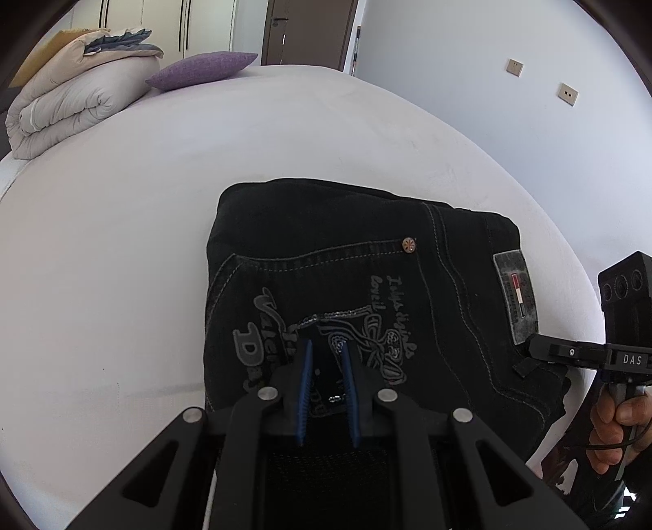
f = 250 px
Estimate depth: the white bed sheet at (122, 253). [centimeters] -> 17 cm.
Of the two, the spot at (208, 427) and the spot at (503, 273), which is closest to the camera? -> The spot at (208, 427).
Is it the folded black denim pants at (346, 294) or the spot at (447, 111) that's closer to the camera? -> The folded black denim pants at (346, 294).
